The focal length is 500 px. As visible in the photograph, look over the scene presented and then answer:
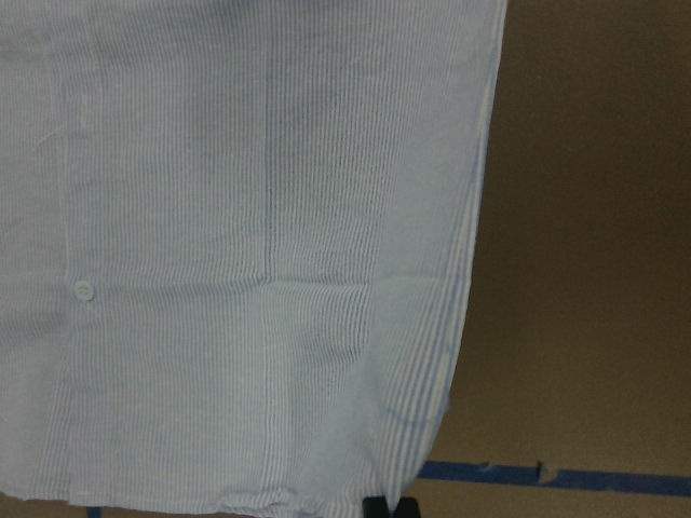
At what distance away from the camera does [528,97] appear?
0.818 feet

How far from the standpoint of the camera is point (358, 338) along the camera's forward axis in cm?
26.3

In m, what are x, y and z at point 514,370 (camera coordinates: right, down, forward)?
(0.086, 0.058, 0.257)

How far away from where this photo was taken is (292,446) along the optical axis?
271mm

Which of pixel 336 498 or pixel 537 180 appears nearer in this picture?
pixel 336 498

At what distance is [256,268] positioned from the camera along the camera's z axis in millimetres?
273

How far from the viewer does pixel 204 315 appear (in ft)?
0.926

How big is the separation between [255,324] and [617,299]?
18.7 cm

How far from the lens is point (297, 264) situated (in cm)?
27.0

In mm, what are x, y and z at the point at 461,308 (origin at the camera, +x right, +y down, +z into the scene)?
(48, 21, 208)

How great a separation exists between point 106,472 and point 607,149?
0.328 metres

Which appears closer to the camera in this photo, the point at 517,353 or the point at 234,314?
the point at 517,353

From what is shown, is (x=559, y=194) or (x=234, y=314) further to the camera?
(x=234, y=314)

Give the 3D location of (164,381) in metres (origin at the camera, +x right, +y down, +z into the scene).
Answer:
(-0.105, 0.072, 0.289)

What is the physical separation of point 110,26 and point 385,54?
0.158 m

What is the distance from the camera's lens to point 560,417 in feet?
0.831

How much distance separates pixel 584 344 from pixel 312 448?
5.84 inches

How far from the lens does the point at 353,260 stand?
264 millimetres

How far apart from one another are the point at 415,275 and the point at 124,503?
22.3 centimetres

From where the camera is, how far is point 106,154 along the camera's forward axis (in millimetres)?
293
